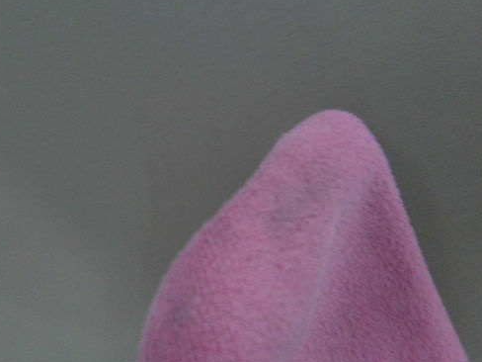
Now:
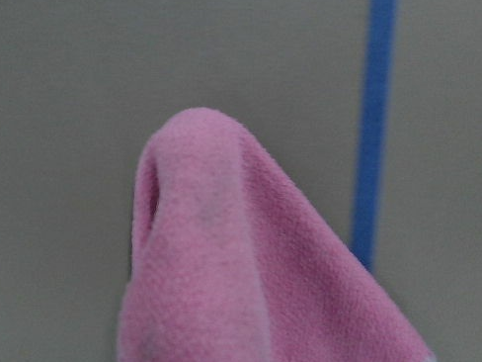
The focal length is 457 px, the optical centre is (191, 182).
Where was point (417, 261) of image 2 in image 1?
out of view
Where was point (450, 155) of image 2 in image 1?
out of view
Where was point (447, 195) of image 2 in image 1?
out of view
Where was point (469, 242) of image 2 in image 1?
out of view
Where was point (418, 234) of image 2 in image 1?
out of view
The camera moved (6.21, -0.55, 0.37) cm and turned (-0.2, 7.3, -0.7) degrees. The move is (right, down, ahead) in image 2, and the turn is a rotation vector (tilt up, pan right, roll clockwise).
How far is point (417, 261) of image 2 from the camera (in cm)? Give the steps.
Same point in image 1: out of view, so can't triangulate
Depth by eye ~ 18.1 cm
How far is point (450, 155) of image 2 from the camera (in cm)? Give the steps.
Same point in image 1: out of view, so can't triangulate
Depth by eye ~ 17.6 cm
